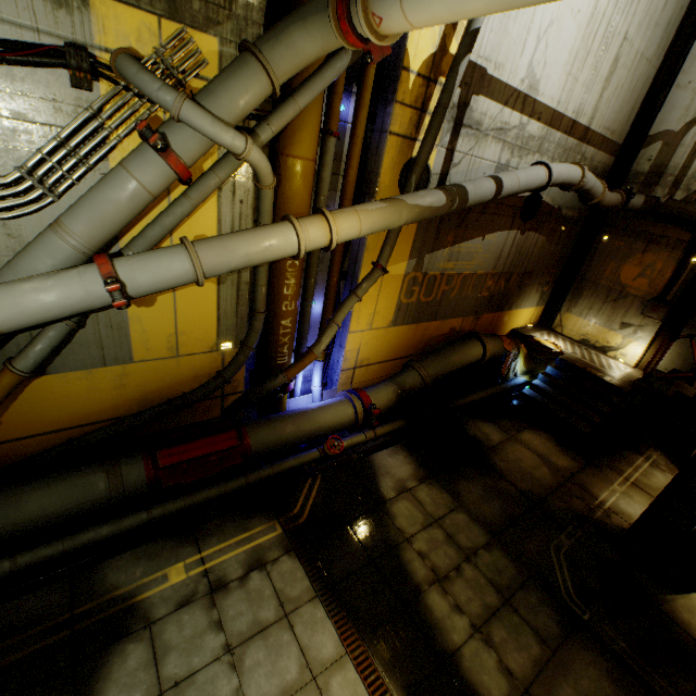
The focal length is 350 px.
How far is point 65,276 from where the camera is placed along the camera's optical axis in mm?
3715

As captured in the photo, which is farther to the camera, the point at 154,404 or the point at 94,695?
the point at 154,404

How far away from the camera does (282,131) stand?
16.9ft

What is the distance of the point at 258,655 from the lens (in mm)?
4242

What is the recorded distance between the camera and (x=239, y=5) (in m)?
4.27

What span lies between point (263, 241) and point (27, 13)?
3024 millimetres

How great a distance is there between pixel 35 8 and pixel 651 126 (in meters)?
14.5

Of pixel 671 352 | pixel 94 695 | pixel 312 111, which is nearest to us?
pixel 94 695

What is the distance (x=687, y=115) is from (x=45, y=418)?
54.9 feet

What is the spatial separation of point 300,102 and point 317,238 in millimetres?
1832

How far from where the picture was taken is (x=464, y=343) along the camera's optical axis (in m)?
9.48

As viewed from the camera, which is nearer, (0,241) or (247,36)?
(0,241)

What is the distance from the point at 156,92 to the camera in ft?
12.1

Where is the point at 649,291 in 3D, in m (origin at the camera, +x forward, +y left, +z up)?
(11.02, -9.55, 1.77)

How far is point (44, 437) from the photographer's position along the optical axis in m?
5.43

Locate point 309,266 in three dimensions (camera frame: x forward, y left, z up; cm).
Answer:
(674, 75, 157)

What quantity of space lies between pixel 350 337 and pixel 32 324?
5670 millimetres

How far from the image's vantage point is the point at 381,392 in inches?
323

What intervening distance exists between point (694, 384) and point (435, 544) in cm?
843

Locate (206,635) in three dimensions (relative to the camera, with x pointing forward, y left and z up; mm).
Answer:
(4316, 1760, -3568)

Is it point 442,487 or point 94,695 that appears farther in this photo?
point 442,487

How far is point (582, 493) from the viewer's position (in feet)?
25.2

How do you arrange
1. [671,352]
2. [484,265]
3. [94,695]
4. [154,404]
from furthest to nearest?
[671,352] > [484,265] > [154,404] > [94,695]
